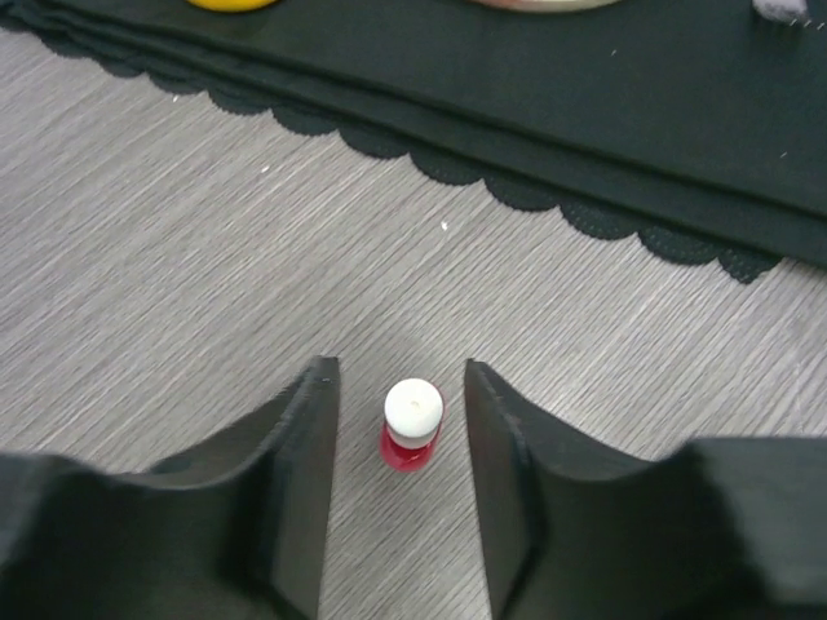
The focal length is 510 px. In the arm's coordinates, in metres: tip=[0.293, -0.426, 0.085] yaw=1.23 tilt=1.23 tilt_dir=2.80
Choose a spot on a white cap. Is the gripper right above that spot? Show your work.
White cap: at (415, 406)
Spot straight below the gripper: (405, 411)
Error right in the picture ≈ 0.004 m
Error up in the picture ≈ -0.014 m
Picture right, in the arm's axes = (cos(yaw), sin(yaw)) = (cos(1.23), sin(1.23)) = (0.334, 0.942)
Picture up, in the arm's axes = (-sin(yaw), cos(yaw)) = (-0.942, 0.334)
Move = error right × picture right + error up × picture up = 0.004 × (0.334, 0.942) + (-0.014) × (-0.942, 0.334) = (0.015, -0.001) m
Target = tip + move = (0.293, -0.426) + (0.015, -0.001) = (0.308, -0.427) m
Length of the move = √(0.015² + (-0.001)²) = 0.015 m
Lined up (within 0.02 m)? 0.015 < 0.02, so yes
